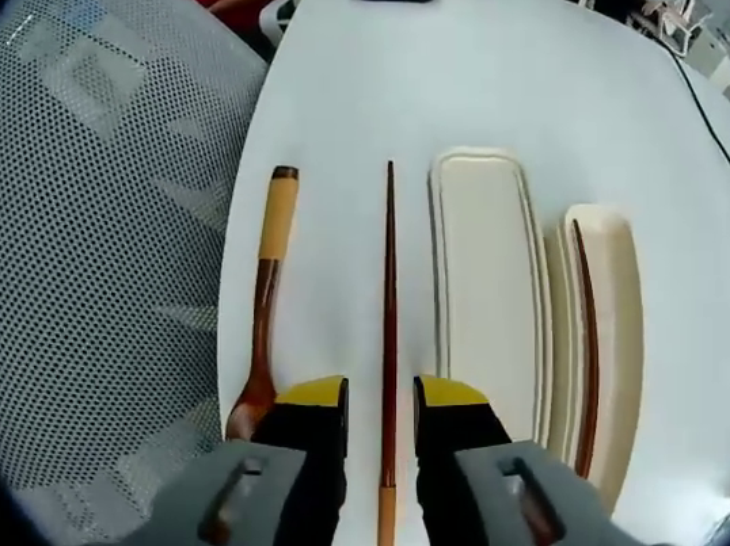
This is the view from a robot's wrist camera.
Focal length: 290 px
In the depth comparison of the spot at pixel [253, 118] and the spot at pixel [429, 252], the closer one is the spot at pixel [429, 252].
Relative to the camera, the spot at pixel [383, 320] sits at a depth of fourteen centimetres.
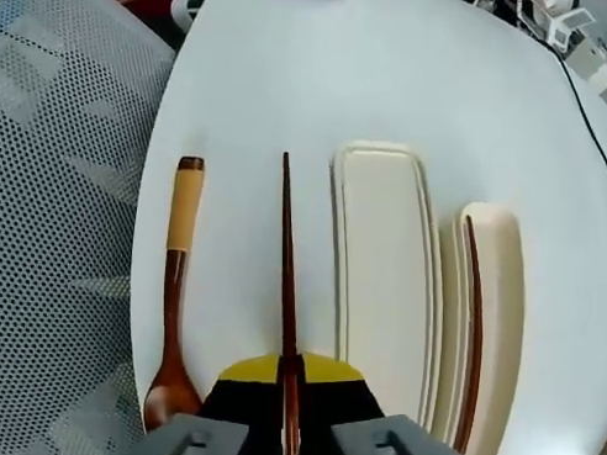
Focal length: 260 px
Relative to the camera, the spot at pixel [264, 322] sits at a depth of thirteen centimetres.
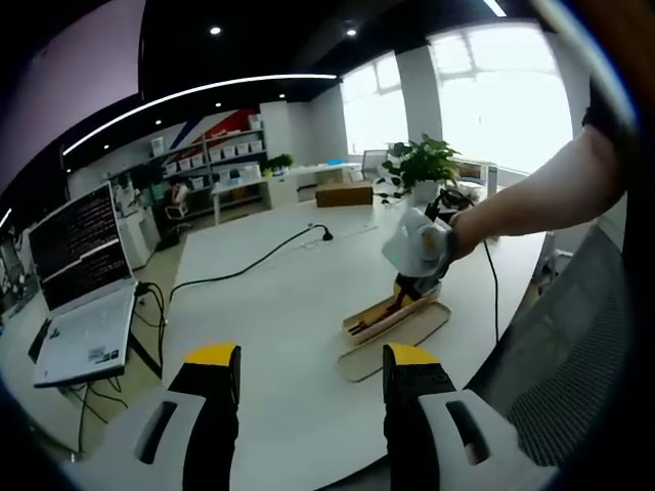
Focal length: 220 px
Relative to the camera, the spot at pixel [383, 136] sits at a depth of three hundred forty centimetres.
